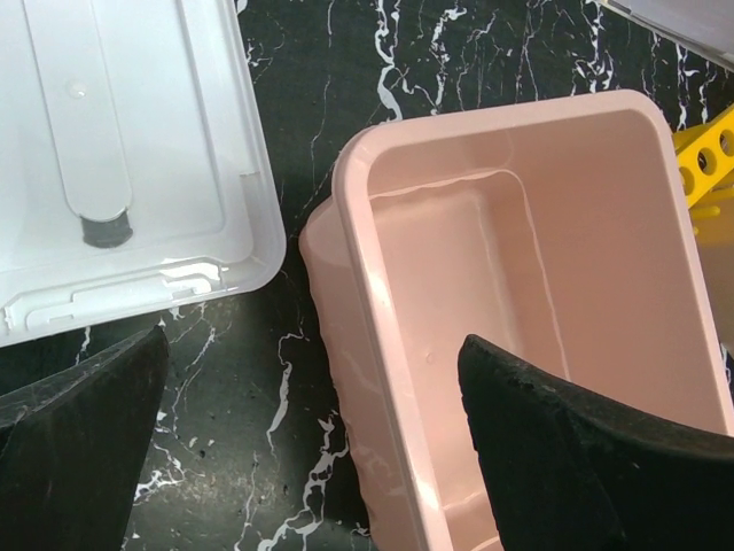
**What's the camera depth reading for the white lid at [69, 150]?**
0.288 m

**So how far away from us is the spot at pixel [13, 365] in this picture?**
0.269 m

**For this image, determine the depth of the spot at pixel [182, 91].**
0.321 m

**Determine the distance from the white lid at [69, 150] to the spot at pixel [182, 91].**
0.083 m

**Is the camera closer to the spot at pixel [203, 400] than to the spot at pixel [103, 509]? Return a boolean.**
false

